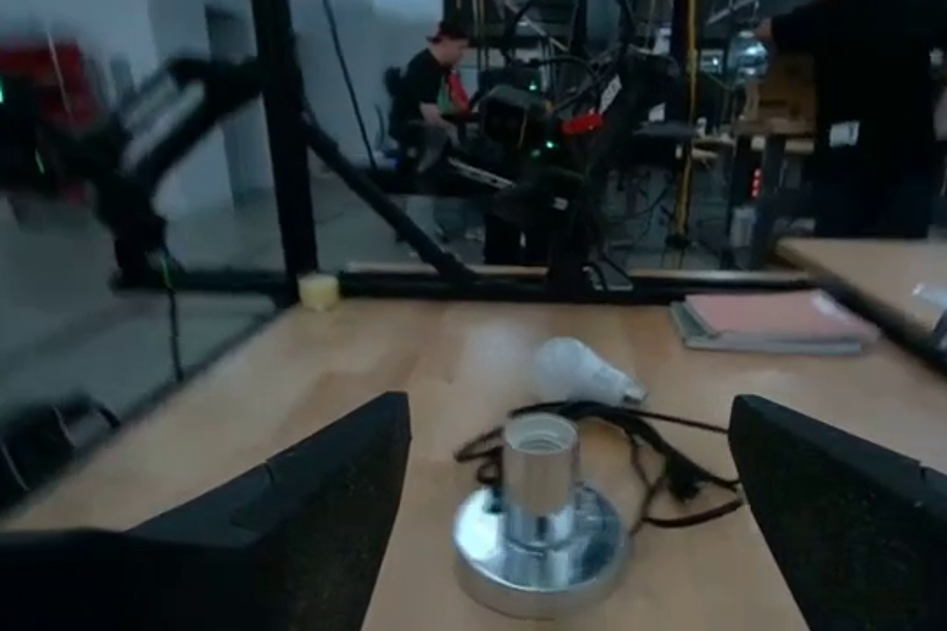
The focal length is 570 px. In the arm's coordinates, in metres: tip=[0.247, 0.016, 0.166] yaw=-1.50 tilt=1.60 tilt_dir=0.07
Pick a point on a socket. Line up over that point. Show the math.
Socket: at (541, 509)
Spot straight below the gripper: below the image
Error right in the image ≈ 0.007 m
Error up in the image ≈ 0.158 m
Image right, in the arm's axes = (cos(yaw), sin(yaw)) = (cos(-1.50), sin(-1.50)) = (0.071, -0.997)
Image up, in the arm's axes = (-sin(yaw), cos(yaw)) = (0.997, 0.071)
Move = error right × image right + error up × image up = 0.007 × (0.071, -0.997) + 0.158 × (0.997, 0.071) = (0.158, 0.004) m
Goal = tip + move = (0.247, 0.016) + (0.158, 0.004) = (0.405, 0.020) m
Distance to move = √(0.158² + 0.004²) = 0.158 m
Already lined up (within 0.02 m)? 0.158 ≥ 0.02, so no
